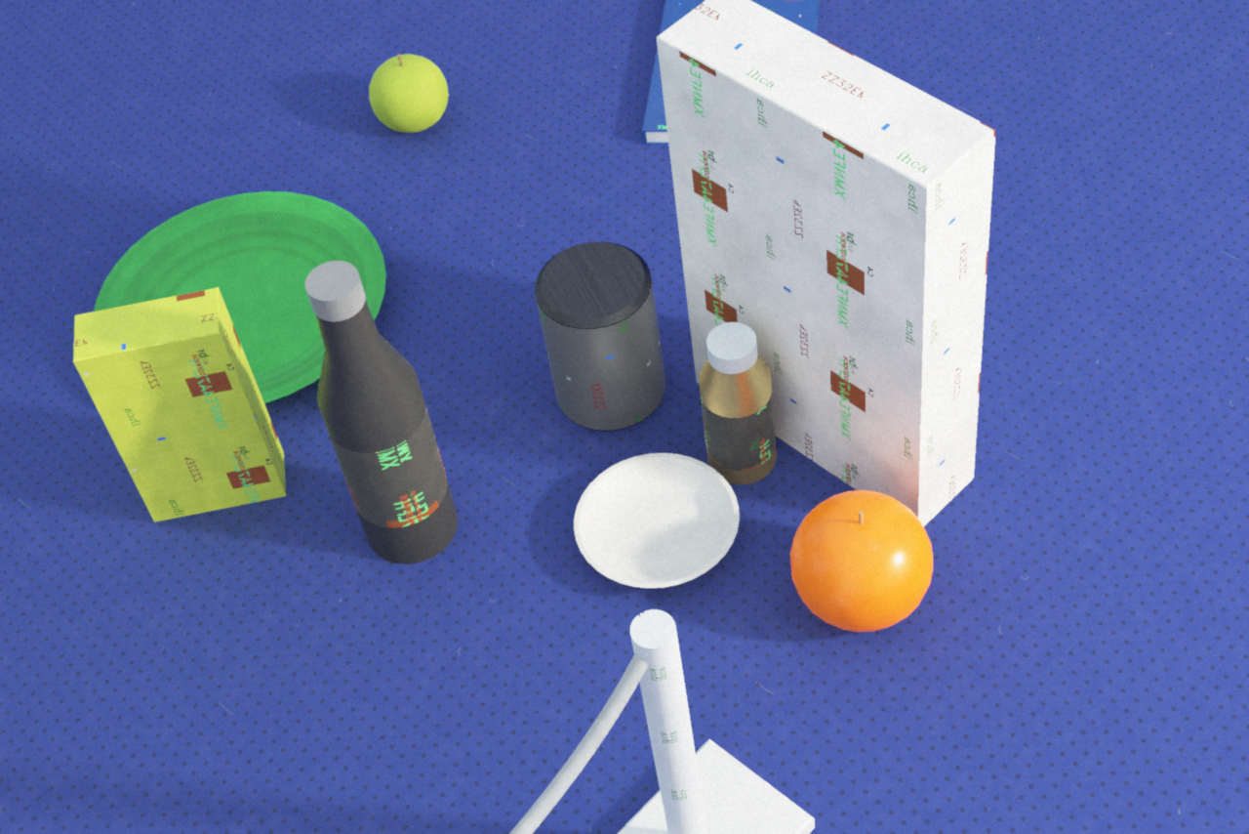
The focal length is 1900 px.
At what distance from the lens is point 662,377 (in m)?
1.25

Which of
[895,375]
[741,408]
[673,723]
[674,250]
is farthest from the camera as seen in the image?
[674,250]

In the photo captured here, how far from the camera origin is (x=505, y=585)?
1.18 metres

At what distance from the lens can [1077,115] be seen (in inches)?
54.85

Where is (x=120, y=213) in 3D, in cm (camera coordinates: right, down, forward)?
(-38.1, -15.4, 143.5)

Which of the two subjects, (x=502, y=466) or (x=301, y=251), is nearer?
(x=502, y=466)

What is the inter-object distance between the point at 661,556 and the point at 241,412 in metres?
0.28

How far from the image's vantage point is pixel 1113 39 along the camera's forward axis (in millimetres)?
1441

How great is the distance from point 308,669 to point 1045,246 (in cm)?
57.8

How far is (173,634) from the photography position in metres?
1.19

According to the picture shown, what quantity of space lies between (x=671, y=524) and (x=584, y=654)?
0.10m

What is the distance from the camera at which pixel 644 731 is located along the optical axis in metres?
1.11

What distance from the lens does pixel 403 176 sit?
1428mm

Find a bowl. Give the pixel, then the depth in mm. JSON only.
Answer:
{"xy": [656, 521], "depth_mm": 1197}

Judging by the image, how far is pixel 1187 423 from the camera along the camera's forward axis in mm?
1207

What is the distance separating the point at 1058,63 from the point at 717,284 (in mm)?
421

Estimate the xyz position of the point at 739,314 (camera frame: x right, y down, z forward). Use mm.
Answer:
(71, -63, 1169)

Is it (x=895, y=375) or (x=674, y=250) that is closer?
(x=895, y=375)
